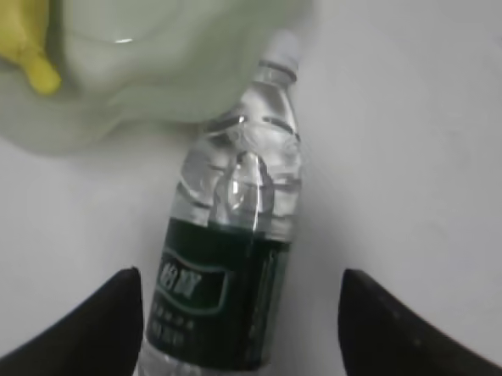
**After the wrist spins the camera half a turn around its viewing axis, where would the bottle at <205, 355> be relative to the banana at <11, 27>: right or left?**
left

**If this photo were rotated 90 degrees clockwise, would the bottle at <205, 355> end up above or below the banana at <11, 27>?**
below

